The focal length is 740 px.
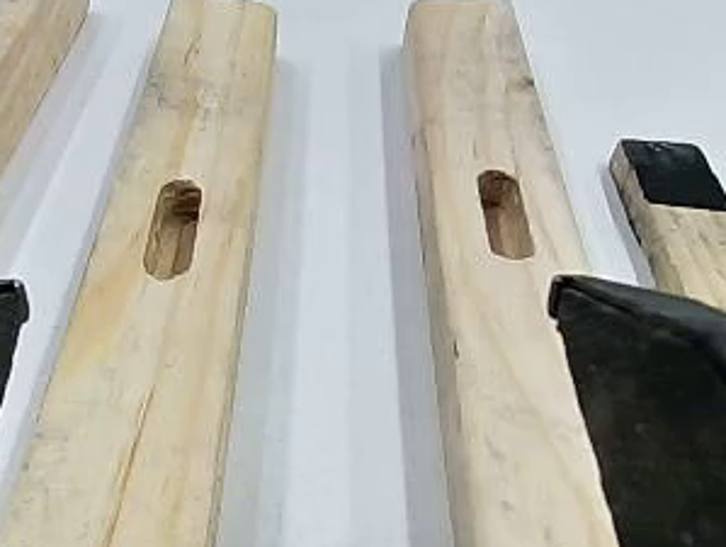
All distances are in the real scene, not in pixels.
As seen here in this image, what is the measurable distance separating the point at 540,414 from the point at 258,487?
0.192ft

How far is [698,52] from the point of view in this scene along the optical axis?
0.29m

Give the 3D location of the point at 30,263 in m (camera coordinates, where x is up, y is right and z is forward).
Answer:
(0.002, -0.084, 0.180)

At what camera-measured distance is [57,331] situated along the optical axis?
169 mm

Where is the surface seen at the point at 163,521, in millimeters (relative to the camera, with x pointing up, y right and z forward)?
(-42, -34, 124)

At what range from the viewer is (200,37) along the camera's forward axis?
0.719ft

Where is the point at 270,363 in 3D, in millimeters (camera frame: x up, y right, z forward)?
(-21, -22, 173)

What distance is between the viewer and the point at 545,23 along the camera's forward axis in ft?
0.95

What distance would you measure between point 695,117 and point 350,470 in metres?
0.18

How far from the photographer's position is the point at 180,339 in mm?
149

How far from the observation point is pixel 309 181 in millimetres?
215

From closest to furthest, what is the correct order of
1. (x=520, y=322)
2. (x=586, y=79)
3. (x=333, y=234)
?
(x=520, y=322) < (x=333, y=234) < (x=586, y=79)

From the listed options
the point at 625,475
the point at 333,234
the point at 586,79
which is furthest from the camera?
the point at 586,79

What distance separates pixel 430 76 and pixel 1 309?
0.525ft

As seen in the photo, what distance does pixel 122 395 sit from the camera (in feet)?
0.46

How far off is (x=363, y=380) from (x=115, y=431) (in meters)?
0.06

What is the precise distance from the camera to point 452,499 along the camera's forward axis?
0.482 ft

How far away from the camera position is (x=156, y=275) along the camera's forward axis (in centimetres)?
16.6

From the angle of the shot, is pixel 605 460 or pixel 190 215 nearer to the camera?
pixel 605 460

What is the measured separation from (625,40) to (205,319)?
0.21 metres

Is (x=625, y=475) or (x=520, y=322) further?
(x=520, y=322)

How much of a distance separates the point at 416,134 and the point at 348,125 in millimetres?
28
